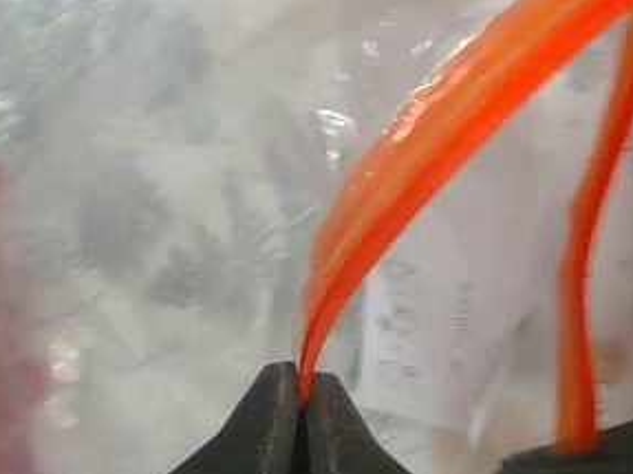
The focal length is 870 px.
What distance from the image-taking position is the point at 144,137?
30.0 centimetres

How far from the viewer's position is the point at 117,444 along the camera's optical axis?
31.1 centimetres

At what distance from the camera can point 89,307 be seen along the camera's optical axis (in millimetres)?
304

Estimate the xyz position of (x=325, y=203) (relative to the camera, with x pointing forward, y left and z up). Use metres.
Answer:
(0.309, -0.003, 0.011)

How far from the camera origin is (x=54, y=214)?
300mm

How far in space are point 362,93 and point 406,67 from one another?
0.018 metres

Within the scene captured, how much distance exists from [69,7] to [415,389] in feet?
0.594

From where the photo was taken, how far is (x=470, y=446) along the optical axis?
1.063ft

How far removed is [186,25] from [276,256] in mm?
85

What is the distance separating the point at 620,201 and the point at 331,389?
0.729ft

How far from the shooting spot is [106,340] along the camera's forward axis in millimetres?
306

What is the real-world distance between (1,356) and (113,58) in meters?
0.111

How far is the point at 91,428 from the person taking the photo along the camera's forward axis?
0.309 meters

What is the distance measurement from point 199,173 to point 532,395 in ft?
0.488

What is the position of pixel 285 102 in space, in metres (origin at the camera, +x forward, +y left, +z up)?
(0.303, 0.011, 0.046)

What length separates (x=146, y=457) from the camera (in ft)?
1.024

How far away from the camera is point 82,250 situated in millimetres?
302

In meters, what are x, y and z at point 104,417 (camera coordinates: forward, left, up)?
(0.309, 0.077, -0.065)
